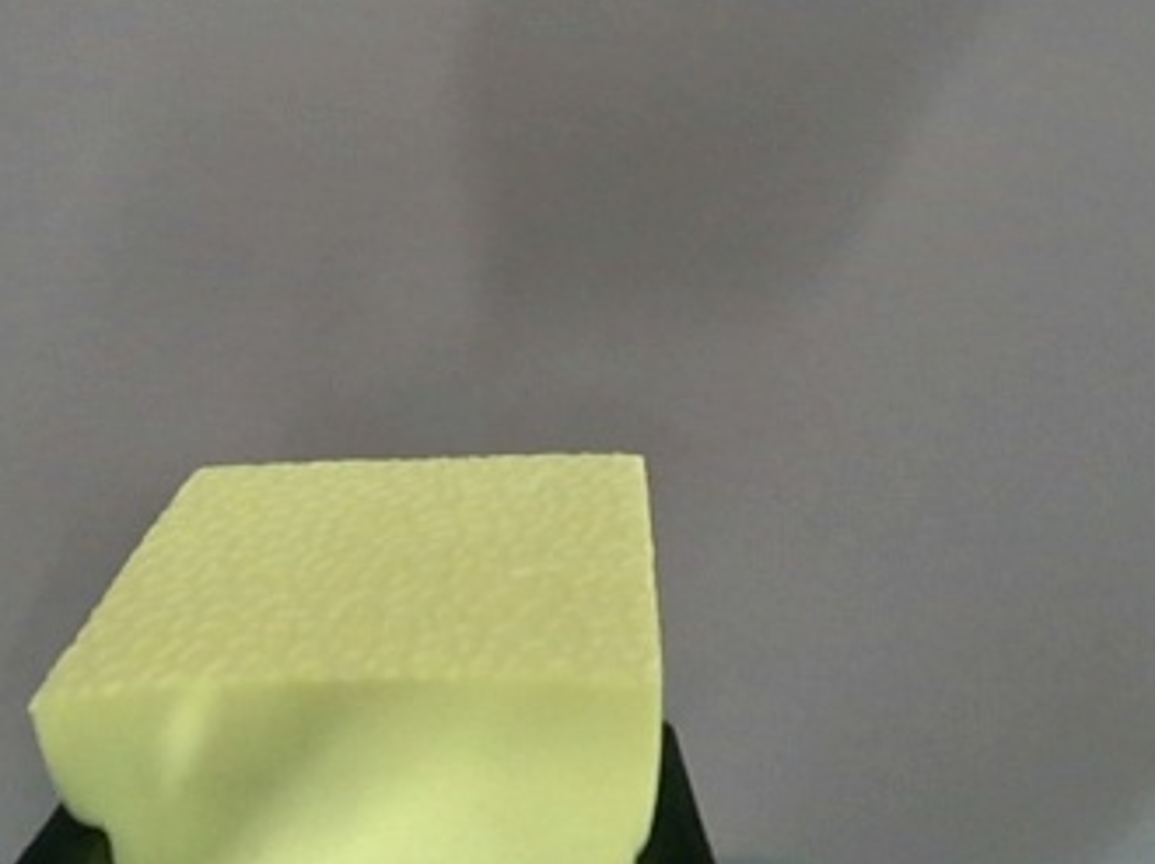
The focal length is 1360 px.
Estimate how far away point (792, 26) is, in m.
0.255
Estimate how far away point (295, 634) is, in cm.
12.8
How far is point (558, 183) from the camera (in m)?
0.264
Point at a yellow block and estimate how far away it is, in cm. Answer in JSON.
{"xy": [355, 708], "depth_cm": 11.9}
